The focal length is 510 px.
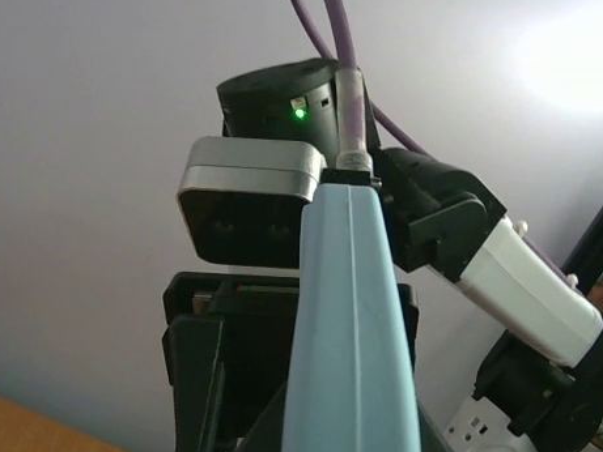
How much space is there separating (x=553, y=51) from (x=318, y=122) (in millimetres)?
602

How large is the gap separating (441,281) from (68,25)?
58.6cm

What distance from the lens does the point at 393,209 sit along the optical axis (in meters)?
0.275

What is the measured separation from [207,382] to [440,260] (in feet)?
0.532

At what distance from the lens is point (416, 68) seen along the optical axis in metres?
0.663

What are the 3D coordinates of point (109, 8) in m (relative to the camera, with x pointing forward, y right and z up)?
(0.617, -0.226, 0.257)

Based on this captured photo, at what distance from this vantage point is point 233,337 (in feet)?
0.613

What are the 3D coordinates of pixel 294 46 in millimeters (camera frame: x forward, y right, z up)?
(645, -7, 226)

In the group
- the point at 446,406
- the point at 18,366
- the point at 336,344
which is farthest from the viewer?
the point at 446,406

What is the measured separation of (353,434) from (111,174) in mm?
640

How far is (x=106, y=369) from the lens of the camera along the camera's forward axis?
2.264ft

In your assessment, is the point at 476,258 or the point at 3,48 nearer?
the point at 476,258

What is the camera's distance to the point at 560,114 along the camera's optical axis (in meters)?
0.706

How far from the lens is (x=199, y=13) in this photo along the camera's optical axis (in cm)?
62.7

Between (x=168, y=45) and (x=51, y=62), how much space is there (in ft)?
0.448

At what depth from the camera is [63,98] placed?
0.632 metres

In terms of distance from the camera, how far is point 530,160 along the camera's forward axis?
0.713 metres

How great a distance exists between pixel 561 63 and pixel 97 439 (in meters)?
0.795

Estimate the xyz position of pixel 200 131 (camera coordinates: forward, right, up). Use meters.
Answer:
(0.654, -0.125, 0.119)

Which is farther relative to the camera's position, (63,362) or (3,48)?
(63,362)

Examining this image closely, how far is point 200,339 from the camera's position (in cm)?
17.7

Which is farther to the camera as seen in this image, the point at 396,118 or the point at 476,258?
the point at 396,118

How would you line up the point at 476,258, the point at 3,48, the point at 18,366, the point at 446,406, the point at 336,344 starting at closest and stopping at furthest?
the point at 336,344 < the point at 476,258 < the point at 3,48 < the point at 18,366 < the point at 446,406
